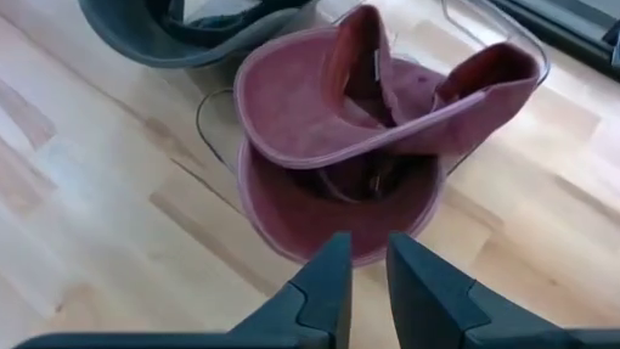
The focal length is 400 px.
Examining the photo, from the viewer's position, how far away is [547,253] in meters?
0.349

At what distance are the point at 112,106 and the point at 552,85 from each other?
48.2cm

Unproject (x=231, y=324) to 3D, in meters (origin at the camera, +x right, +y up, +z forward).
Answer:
(-0.068, -0.131, 0.346)

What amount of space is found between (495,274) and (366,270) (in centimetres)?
11.8

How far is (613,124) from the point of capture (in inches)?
15.54

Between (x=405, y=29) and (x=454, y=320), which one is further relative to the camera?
(x=405, y=29)

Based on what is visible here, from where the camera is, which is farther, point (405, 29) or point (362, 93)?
point (405, 29)

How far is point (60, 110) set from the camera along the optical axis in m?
0.446

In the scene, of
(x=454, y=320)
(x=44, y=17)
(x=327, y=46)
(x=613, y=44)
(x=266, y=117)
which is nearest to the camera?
(x=454, y=320)

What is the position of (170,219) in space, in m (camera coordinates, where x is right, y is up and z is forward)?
(-0.133, -0.044, 0.388)

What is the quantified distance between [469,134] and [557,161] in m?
0.152

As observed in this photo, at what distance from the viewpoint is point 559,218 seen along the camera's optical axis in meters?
0.361

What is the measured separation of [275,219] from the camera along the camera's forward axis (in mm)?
252

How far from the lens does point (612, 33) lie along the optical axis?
0.424 m

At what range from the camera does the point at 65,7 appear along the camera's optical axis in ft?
1.652

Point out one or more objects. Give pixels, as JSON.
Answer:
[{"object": "maroon hat", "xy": [353, 113]}]

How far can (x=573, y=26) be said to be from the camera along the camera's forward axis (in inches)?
17.18

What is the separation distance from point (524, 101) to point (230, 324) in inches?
11.95
